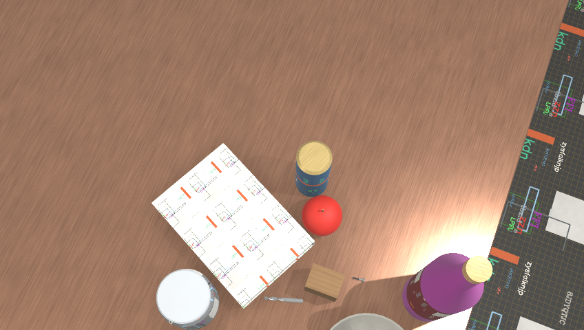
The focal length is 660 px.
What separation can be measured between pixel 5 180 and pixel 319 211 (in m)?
0.523

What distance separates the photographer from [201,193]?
1.045m

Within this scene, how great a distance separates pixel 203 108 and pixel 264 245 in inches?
10.49

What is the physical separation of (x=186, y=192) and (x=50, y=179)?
235mm

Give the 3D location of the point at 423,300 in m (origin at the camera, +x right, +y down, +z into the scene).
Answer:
(0.179, 0.185, 0.894)

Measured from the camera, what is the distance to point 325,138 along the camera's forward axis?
3.636 ft

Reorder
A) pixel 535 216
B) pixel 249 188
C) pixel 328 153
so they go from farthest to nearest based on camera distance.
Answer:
1. pixel 535 216
2. pixel 249 188
3. pixel 328 153

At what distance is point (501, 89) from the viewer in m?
1.136

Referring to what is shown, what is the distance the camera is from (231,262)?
101.2cm

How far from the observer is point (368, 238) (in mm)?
1058

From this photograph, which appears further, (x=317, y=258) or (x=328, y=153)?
(x=317, y=258)

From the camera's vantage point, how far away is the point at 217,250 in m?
1.018

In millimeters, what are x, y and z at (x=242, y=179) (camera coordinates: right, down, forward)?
(-80, 24, 1052)

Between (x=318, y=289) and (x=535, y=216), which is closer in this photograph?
(x=318, y=289)

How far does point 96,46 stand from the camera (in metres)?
1.158

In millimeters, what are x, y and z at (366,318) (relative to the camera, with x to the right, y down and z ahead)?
(113, 232, 991)

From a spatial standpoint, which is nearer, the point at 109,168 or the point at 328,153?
the point at 328,153

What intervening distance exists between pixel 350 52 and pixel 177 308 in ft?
1.751

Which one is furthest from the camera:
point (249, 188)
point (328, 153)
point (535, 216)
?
point (535, 216)

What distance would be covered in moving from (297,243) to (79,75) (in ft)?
1.587

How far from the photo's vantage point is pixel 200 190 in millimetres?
1046

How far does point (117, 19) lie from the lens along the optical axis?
117.4 cm

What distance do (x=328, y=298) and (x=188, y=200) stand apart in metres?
0.267
